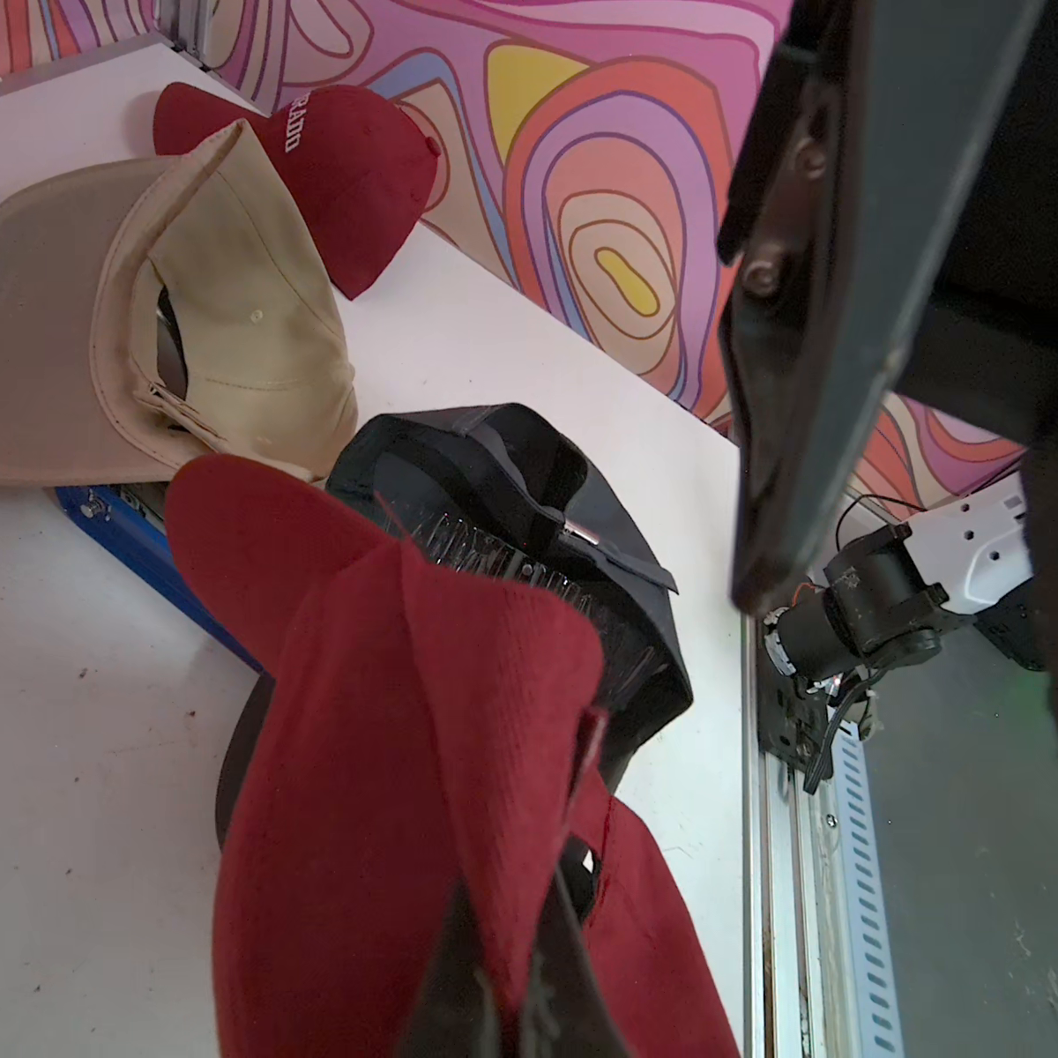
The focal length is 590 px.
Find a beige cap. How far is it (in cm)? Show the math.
Position in the image: (66, 406)
Endpoints: (145, 159), (153, 479)
Size in pixels = sqrt((153 - 145)^2 + (479 - 159)^2) = 320 px
Actual size: about 17.7 cm
Distance = focal length * actual size / size in pixels = 590 * 17.7 / 320 = 32.6 cm
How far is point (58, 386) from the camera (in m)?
0.31
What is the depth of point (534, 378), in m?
0.57
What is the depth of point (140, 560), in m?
0.31
